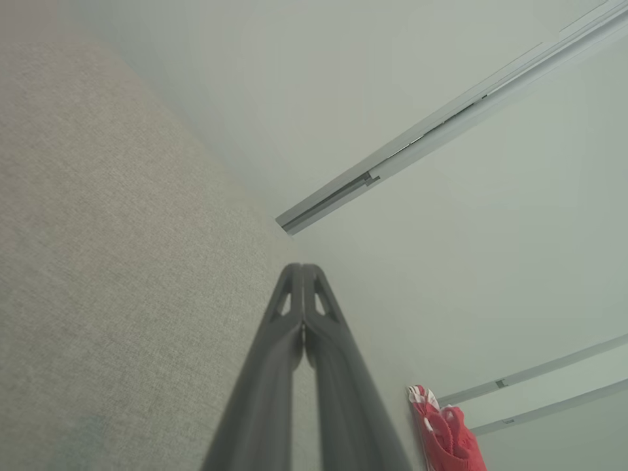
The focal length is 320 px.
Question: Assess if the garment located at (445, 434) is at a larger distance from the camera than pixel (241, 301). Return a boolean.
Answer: true

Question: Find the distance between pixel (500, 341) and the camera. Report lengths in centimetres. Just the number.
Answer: 105.6

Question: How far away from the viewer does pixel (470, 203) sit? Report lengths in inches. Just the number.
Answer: 30.9

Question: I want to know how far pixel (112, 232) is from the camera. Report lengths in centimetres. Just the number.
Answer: 20.6

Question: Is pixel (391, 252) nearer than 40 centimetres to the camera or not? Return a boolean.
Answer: false

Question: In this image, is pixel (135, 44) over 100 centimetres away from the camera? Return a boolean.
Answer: false

